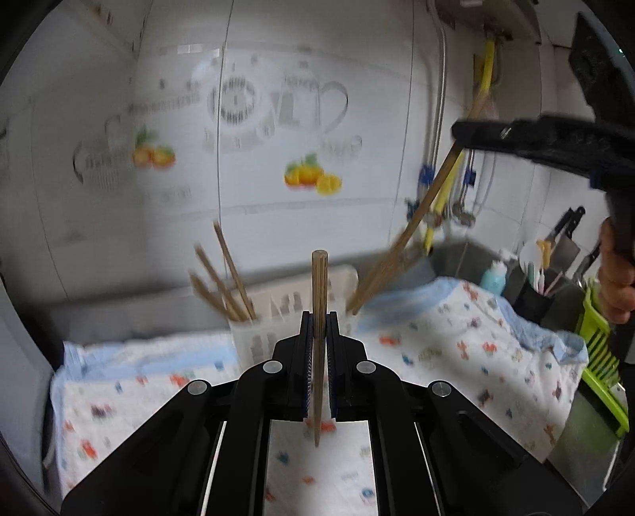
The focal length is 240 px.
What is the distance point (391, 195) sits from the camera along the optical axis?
45.6 centimetres

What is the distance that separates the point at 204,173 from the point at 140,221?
120 millimetres

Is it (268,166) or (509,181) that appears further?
(509,181)

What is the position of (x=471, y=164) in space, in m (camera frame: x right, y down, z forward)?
(0.348, -0.213, 0.455)

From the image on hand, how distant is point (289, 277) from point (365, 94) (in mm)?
344

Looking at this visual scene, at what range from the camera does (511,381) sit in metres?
0.32

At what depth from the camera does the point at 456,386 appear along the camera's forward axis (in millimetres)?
330

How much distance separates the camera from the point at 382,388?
0.07 metres

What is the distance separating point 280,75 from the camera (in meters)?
0.27

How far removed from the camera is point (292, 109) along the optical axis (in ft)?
1.00

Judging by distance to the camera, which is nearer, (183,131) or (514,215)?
(183,131)

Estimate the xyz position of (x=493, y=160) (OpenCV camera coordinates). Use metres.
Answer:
(0.471, -0.264, 0.503)

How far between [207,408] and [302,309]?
0.31 m

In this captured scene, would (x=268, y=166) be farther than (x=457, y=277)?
No

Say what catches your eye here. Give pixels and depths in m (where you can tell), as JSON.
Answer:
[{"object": "green rack", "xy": [599, 357]}, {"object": "wooden chopstick", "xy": [318, 301], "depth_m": 0.117}, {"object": "blue bottle", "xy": [493, 275], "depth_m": 0.500}, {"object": "white slotted utensil holder", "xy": [277, 313]}, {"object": "sink", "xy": [456, 257], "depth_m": 0.634}, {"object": "tiled wall", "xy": [277, 138], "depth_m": 0.319}]

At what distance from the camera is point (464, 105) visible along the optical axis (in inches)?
16.55

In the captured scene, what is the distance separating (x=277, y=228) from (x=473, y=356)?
1.462ft

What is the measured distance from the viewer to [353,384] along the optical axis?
0.246 ft
